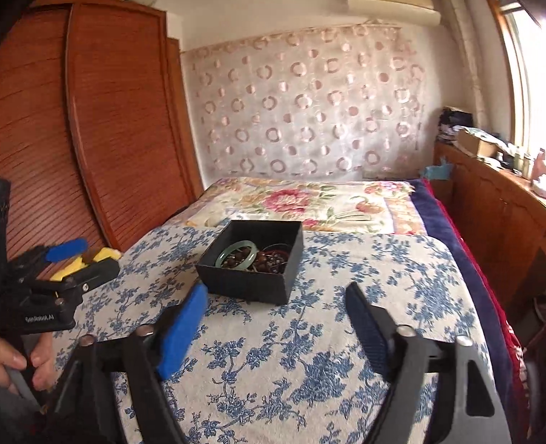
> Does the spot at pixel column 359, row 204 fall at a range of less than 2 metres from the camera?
yes
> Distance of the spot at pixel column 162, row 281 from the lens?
0.35 metres
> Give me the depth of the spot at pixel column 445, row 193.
1.37 metres
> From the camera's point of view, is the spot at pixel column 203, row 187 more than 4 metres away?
no
